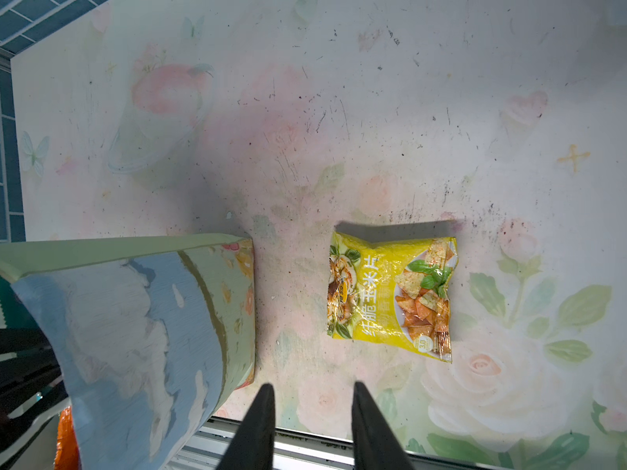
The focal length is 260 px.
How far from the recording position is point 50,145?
1.856 ft

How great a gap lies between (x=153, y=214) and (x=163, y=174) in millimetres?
69

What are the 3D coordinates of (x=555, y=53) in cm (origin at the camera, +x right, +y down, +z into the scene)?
(24.7, -17.3, 28.3)

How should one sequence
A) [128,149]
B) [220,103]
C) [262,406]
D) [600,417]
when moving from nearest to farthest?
[262,406], [600,417], [220,103], [128,149]

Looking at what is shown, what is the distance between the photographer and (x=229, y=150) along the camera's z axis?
412 mm

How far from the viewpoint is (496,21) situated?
0.30 m

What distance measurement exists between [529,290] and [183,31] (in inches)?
23.84

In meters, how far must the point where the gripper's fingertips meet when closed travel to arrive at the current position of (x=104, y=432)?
0.15

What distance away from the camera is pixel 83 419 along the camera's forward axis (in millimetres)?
141

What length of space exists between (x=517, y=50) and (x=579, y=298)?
24.9cm

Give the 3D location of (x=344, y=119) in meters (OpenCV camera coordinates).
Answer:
(0.040, -0.141, 0.352)

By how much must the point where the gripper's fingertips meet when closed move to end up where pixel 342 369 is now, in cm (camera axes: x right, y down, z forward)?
(4.1, 11.5, 25.7)

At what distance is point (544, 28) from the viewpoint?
28.7cm

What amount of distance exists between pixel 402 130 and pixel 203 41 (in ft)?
1.16

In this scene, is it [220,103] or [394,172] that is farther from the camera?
[220,103]

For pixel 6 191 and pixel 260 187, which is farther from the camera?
pixel 6 191

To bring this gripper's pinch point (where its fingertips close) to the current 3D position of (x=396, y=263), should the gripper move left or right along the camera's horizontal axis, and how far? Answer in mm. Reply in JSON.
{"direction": "right", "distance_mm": 93}

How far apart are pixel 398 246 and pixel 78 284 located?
277 millimetres

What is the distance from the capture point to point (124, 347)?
0.543 ft

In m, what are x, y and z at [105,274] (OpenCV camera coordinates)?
(-0.140, 0.025, 0.173)

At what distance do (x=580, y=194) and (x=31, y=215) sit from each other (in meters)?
0.97

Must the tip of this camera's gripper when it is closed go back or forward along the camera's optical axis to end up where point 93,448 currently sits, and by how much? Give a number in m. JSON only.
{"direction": "forward", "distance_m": 0.051}

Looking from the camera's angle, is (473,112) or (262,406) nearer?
(262,406)

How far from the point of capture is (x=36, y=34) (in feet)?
1.87

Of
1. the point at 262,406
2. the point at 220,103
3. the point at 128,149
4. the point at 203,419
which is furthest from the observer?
the point at 128,149

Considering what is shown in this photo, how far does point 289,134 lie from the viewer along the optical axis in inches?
14.88

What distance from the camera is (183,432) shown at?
0.21 m
